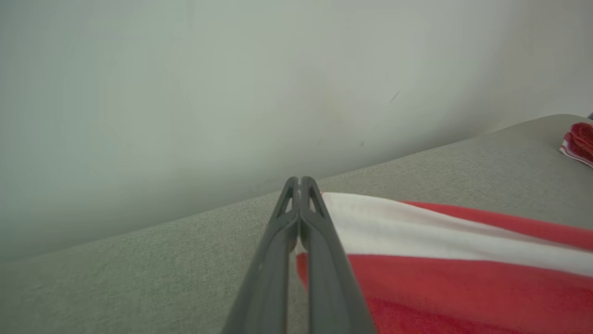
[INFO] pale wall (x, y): (185, 93)
